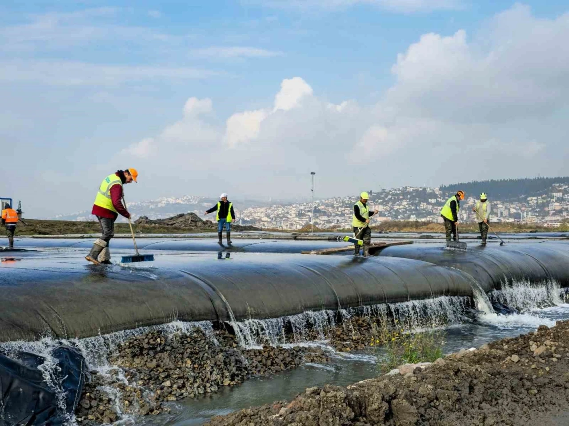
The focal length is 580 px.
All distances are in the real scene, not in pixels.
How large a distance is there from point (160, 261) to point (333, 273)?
13.8ft

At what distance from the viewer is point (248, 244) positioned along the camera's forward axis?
75.7 ft

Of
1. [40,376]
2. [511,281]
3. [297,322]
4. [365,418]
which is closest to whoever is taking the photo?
[365,418]

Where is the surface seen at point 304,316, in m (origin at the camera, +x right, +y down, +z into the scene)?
(0.39, 2.07, 11.49)

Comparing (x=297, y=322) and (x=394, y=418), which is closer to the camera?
(x=394, y=418)

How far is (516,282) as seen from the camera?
17.3m

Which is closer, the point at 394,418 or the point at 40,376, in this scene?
the point at 394,418

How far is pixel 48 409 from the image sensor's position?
672 centimetres

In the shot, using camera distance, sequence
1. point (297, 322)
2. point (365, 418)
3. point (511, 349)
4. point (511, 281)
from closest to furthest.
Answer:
point (365, 418) < point (511, 349) < point (297, 322) < point (511, 281)

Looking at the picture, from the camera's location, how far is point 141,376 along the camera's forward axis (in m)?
8.02

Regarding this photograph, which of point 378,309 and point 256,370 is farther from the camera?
point 378,309

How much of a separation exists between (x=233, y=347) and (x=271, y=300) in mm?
1742

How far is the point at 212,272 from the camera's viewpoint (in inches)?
468

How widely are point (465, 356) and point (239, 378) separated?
3399 millimetres

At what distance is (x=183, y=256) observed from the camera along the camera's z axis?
16469 millimetres

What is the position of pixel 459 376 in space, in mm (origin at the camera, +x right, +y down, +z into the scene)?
(2098, 1960, 6930)

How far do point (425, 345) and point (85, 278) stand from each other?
5.96 metres

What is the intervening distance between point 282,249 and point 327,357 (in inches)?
461

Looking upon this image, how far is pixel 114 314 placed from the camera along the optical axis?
898 centimetres

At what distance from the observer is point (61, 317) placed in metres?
8.41

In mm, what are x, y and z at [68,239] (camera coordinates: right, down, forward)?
(-10699, 1309, 28578)

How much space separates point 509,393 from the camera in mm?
6594

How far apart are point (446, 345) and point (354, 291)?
2.28 metres
